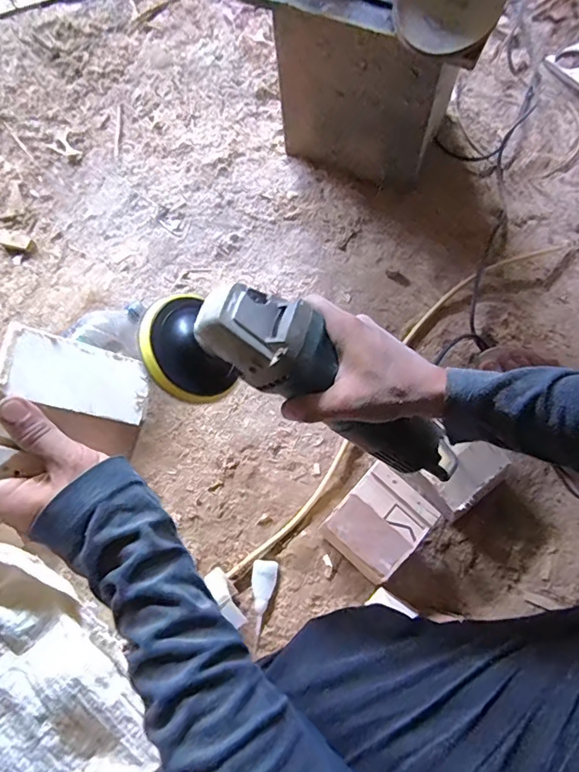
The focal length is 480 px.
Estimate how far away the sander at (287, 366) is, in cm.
39.7
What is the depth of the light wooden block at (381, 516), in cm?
61.3
